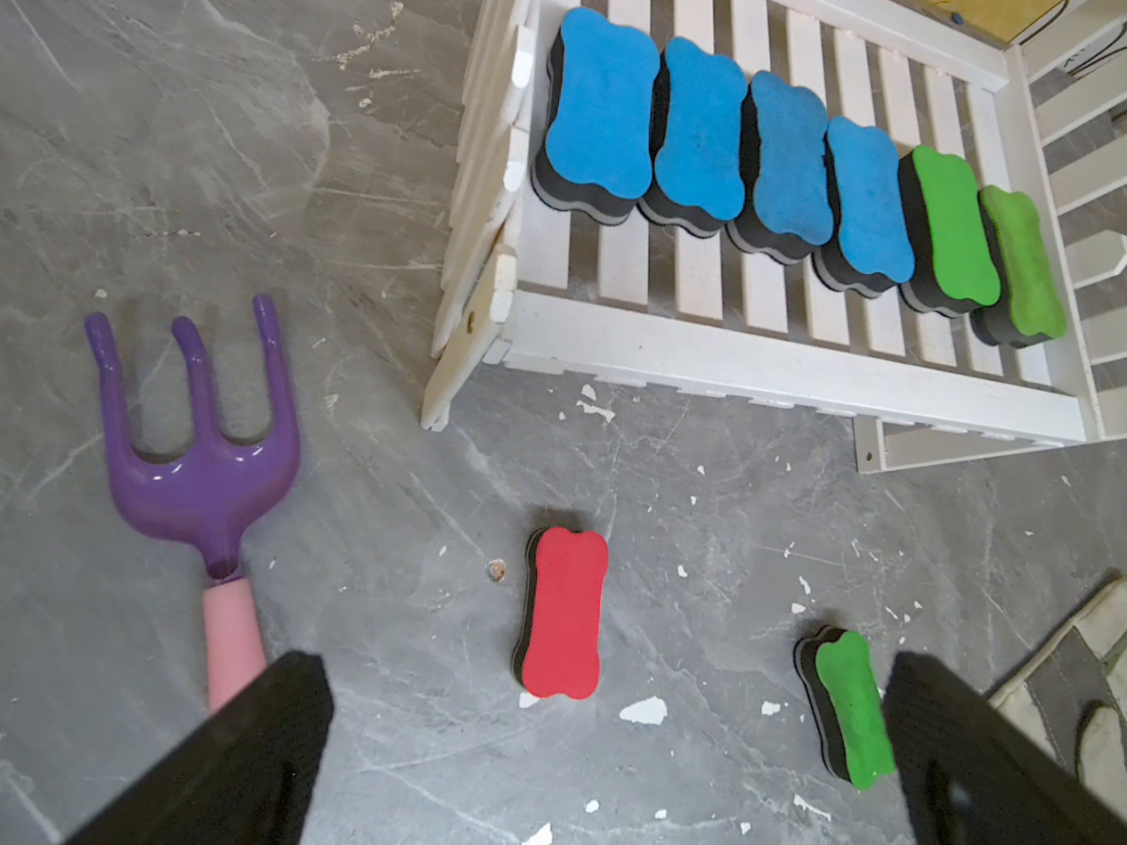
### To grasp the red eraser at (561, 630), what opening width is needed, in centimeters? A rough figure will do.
around 3 cm

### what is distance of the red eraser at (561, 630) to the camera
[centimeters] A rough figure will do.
around 28 cm

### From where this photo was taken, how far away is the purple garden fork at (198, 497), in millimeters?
around 255 mm

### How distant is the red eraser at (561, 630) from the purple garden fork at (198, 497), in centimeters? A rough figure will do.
around 17 cm

